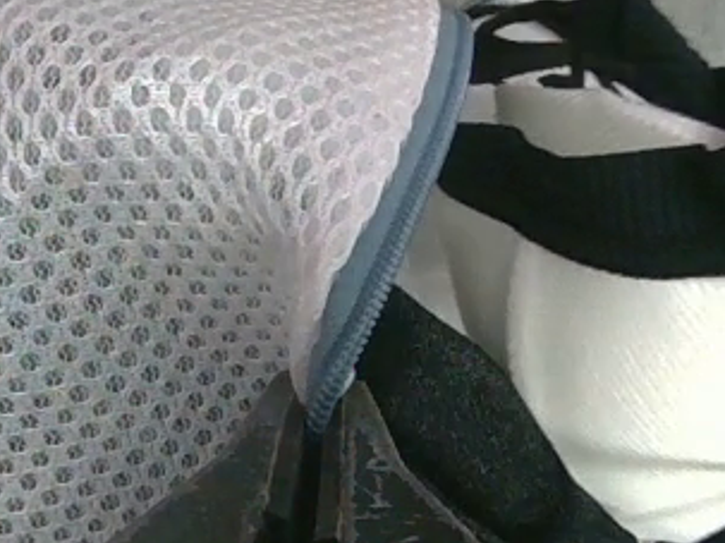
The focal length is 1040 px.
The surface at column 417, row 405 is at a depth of 15cm.
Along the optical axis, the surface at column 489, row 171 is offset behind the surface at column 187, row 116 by 4cm.
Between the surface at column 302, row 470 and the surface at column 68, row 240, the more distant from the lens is the surface at column 68, row 240.
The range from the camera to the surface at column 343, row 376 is 12cm.
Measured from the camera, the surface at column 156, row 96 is 12cm away.
